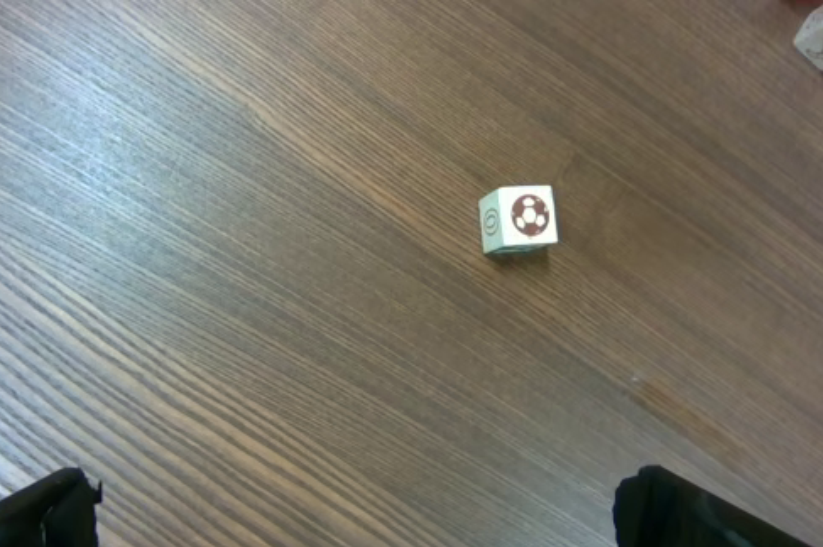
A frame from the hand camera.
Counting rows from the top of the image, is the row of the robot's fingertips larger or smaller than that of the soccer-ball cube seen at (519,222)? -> larger
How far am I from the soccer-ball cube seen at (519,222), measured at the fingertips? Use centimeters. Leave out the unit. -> 21.3
